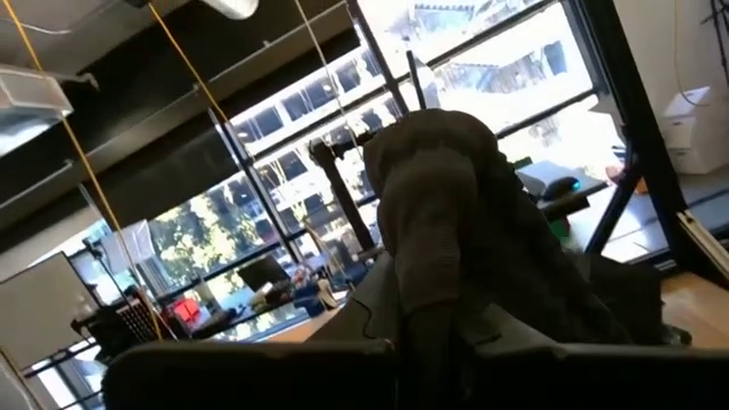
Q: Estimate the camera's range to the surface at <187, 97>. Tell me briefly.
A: 3.07 m, roughly.
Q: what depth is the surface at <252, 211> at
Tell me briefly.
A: Estimated at 3.27 m.
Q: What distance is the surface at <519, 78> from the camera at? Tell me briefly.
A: The depth is 2.93 m.
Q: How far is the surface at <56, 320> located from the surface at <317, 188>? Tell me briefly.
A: That's roughly 2.28 m.
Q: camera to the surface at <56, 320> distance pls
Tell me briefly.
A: It's about 2.85 m away.
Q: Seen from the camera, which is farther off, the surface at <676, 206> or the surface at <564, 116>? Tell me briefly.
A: the surface at <564, 116>
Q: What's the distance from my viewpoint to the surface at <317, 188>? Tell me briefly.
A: It's roughly 3.20 m from the lens.
